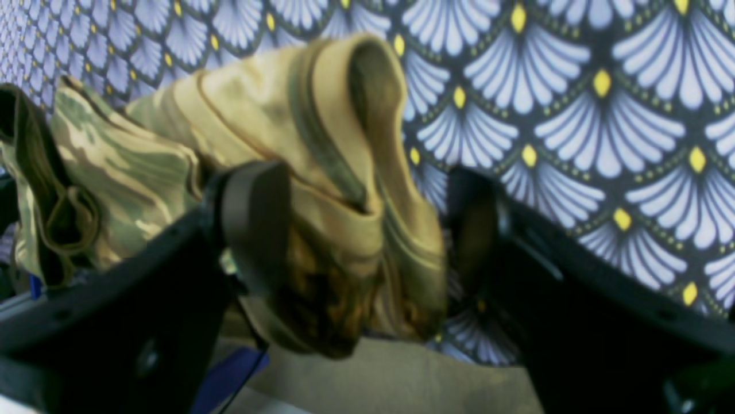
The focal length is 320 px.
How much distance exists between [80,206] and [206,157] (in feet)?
0.509

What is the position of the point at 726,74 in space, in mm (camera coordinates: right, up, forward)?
(85, 31, 72)

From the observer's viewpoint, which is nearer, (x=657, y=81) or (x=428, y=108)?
(x=657, y=81)

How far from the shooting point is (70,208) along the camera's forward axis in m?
0.217

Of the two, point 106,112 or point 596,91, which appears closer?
point 596,91

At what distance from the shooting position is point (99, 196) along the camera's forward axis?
0.667 feet

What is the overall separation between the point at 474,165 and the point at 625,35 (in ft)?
0.165

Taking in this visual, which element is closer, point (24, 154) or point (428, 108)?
point (428, 108)

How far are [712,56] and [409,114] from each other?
7.5 centimetres

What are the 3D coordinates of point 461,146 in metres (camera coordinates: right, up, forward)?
(0.032, 0.021, 0.108)

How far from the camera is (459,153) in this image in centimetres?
10.9

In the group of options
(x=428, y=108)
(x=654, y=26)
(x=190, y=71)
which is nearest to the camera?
(x=654, y=26)

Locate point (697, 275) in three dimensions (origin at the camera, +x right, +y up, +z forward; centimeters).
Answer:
(9.2, -1.9, 8.6)

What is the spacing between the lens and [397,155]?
0.098 m

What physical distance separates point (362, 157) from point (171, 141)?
103 mm

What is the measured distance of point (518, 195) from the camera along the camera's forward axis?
104mm

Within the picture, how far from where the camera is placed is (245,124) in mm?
108

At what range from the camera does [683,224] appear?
3.31 inches

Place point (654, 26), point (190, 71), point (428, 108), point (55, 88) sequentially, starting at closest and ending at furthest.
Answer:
point (654, 26) → point (428, 108) → point (190, 71) → point (55, 88)

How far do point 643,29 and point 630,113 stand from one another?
20 mm

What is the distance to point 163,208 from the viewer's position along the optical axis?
0.549 feet

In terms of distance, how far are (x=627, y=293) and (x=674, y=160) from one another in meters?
0.052

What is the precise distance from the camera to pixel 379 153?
0.320ft
